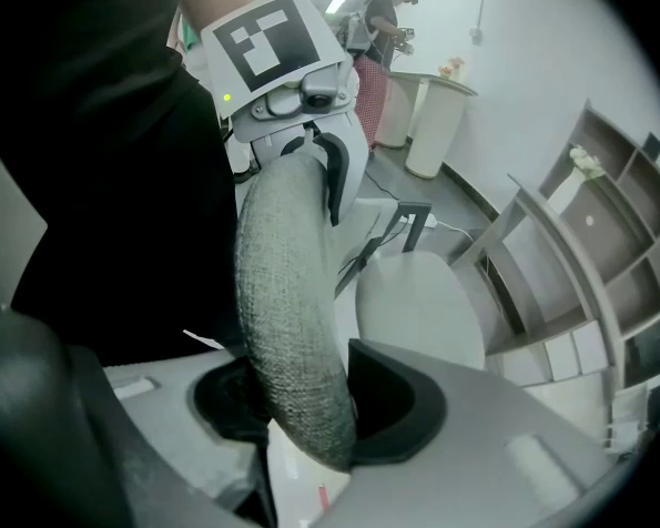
> Which is at a greater distance from the camera, the point at 239,199 or the point at 416,142?
the point at 416,142
> Quick one: the point at 432,178 or the point at 443,241, which is farther out from the camera?
the point at 432,178
> From the camera's point of view, which is nearer: the point at 358,156 or the point at 467,270?
the point at 358,156
> At what distance from the camera does the point at 335,146 appear (cm)?
14.7 cm
